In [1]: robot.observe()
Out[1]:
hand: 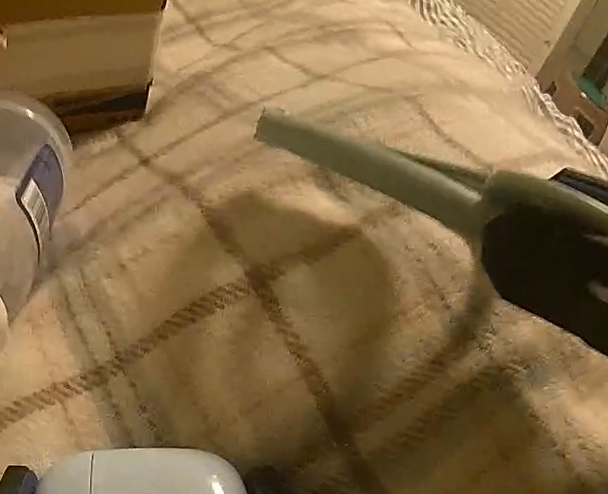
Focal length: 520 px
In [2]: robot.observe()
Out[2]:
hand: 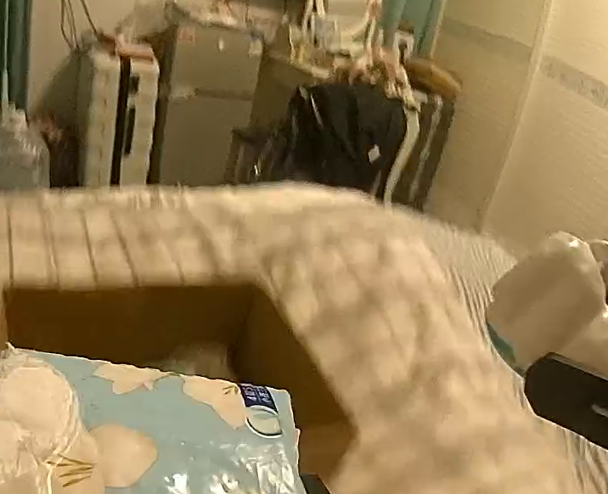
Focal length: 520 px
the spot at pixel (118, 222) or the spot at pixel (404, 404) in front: the spot at pixel (404, 404)
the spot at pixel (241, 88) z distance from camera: 222.3cm
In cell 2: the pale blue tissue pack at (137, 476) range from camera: 8.6cm
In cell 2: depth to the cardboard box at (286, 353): 39.8cm
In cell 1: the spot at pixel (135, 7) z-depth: 22.0cm
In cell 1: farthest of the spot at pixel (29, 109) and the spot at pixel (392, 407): the spot at pixel (29, 109)
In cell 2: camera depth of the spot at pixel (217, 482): 9.2cm
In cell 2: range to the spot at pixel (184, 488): 8.8cm
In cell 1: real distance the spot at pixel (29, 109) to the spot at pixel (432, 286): 15.7cm
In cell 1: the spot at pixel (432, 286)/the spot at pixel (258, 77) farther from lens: the spot at pixel (258, 77)
